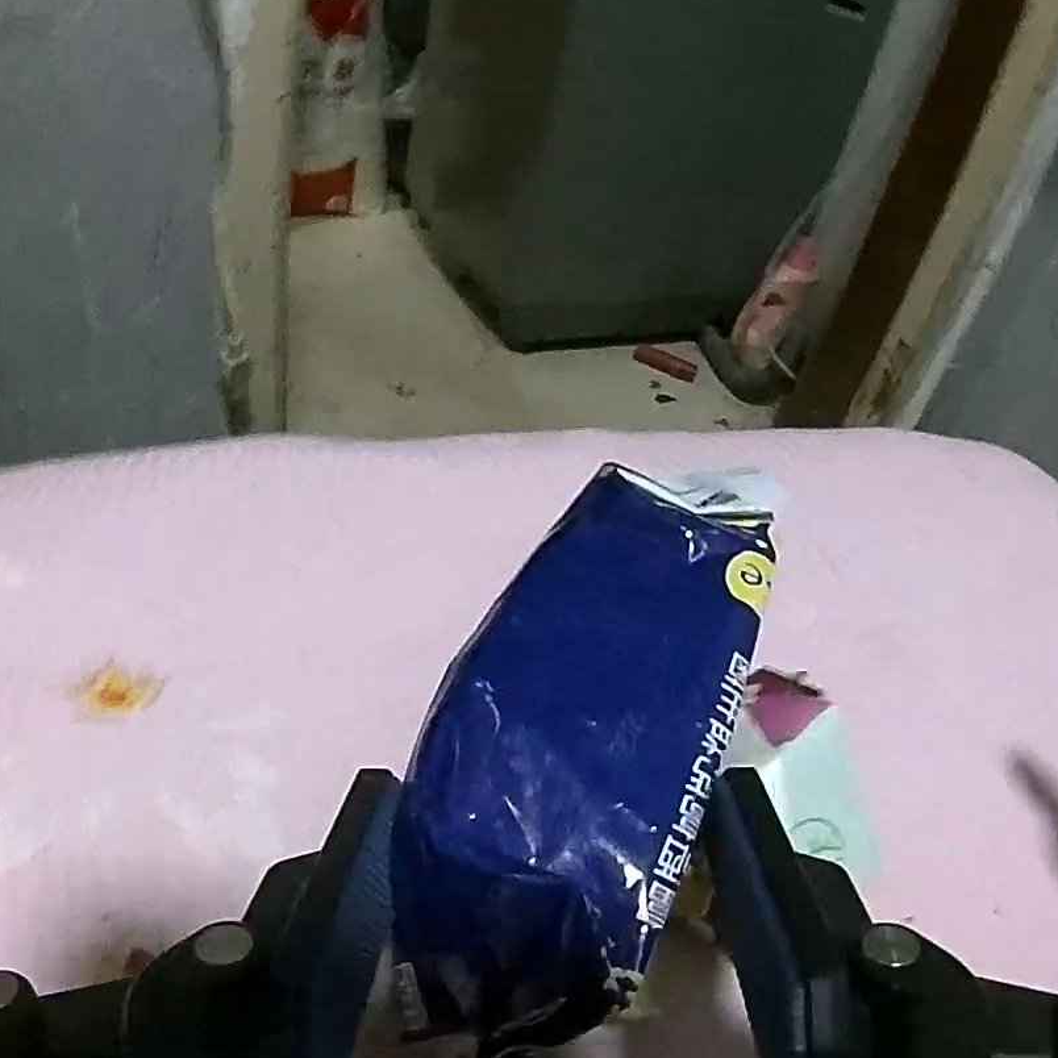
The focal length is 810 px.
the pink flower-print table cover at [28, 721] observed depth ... 4.7 inches.
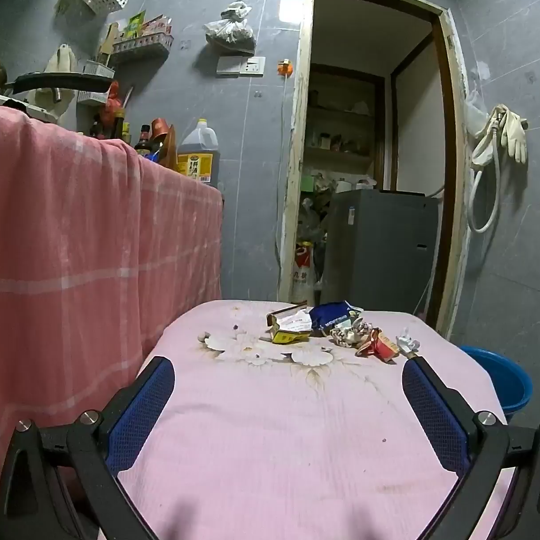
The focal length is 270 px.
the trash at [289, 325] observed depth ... 15.2 inches.
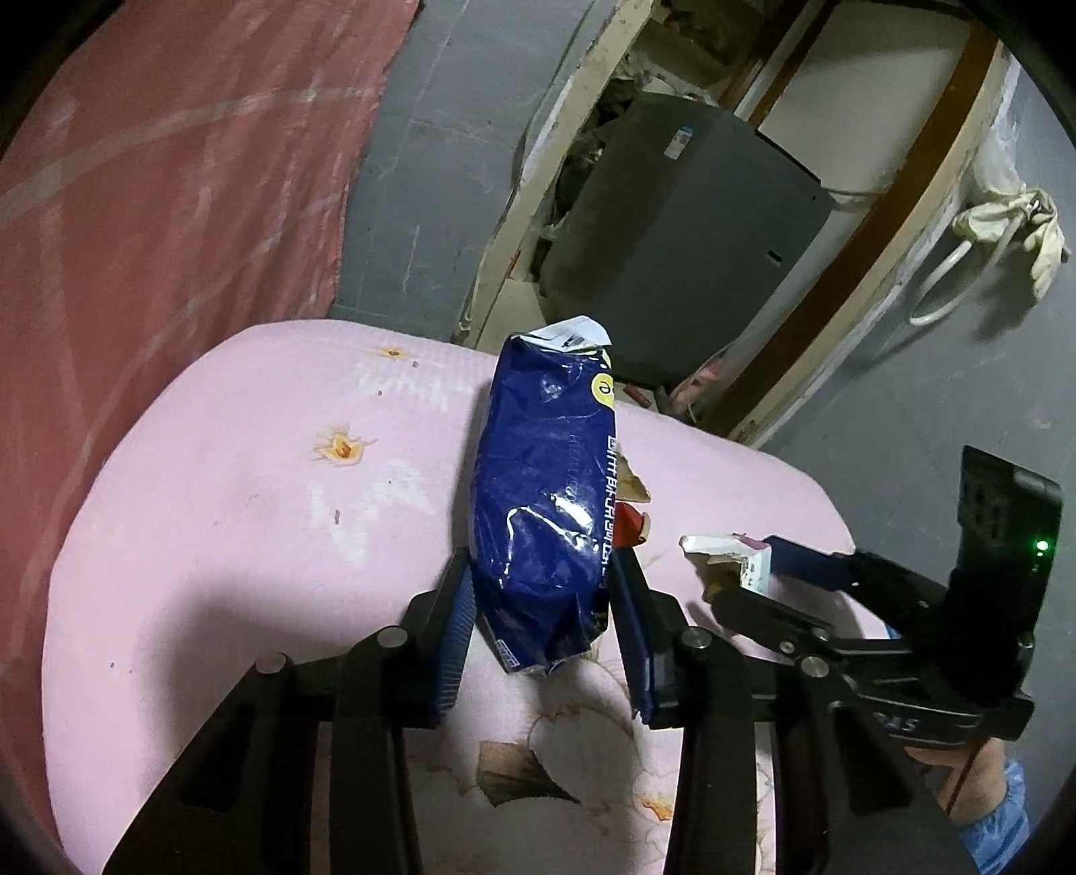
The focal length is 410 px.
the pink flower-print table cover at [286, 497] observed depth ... 4.3 inches.
